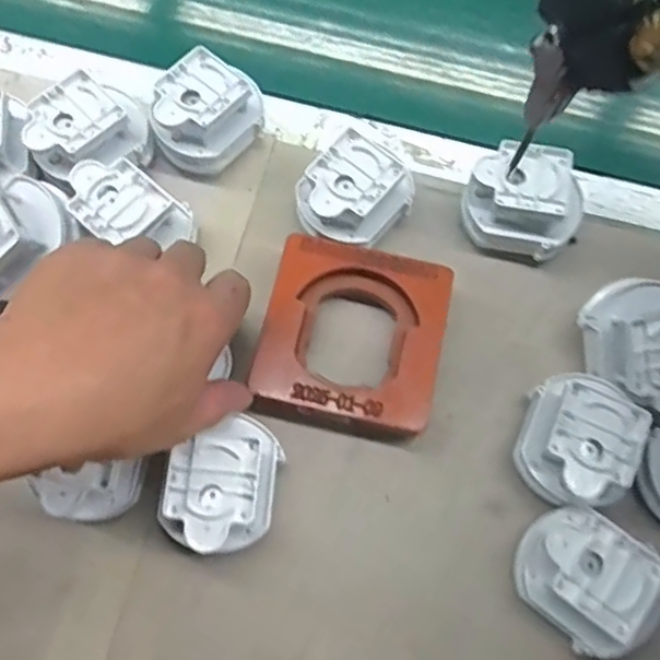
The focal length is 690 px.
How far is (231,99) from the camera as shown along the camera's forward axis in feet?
1.34

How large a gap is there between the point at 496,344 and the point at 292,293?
5.02 inches

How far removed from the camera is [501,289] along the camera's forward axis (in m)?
0.43

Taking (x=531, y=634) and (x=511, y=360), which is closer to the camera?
(x=531, y=634)

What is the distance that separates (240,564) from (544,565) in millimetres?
158

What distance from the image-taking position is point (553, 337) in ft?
1.35

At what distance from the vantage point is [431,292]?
1.294ft

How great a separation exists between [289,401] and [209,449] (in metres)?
0.05

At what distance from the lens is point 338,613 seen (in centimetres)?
36.6

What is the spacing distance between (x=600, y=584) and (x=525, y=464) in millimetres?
70

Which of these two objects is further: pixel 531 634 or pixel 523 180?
pixel 523 180

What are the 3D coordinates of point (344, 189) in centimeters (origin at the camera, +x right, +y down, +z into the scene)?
(0.8, -8.1, 39.5)

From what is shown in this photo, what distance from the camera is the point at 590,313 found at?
38.8cm

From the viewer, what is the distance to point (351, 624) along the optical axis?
36.4 cm

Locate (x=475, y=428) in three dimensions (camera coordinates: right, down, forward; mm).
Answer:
(84, 57, 395)

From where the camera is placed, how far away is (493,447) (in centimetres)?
39.1

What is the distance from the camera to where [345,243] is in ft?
1.34

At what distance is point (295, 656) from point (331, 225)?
0.24 metres

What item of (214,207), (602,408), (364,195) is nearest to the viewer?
(602,408)

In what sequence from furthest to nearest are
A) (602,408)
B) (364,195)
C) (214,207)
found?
(214,207) → (364,195) → (602,408)

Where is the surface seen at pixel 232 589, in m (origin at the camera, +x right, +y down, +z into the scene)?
(-0.052, 0.139, 0.368)

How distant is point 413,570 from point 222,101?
0.29 m
